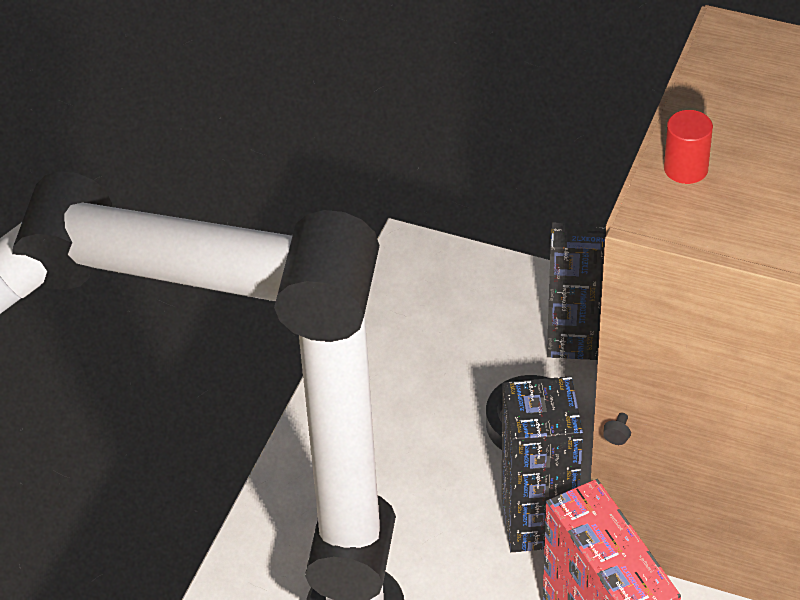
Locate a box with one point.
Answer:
(575, 290)

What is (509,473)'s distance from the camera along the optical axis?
2.31 meters

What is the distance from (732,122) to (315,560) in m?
0.59

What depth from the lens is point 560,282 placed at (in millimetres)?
2469

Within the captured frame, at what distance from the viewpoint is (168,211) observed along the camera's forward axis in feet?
12.41

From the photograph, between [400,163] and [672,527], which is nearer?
[672,527]

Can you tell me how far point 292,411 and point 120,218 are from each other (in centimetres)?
50.7

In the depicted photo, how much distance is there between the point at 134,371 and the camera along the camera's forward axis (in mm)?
3546

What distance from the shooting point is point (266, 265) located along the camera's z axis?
194.4 centimetres

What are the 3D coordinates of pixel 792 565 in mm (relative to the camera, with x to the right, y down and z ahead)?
(399, 270, 2266)

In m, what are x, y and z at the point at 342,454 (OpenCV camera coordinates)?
(-0.054, 0.144, 2.076)

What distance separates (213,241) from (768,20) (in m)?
0.62

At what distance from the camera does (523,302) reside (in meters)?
2.62

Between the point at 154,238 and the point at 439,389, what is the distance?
59.1cm

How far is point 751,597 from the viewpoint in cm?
233.1

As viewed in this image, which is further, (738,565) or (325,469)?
(738,565)

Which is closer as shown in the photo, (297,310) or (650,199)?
(297,310)

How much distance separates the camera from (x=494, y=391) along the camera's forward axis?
250.4 cm
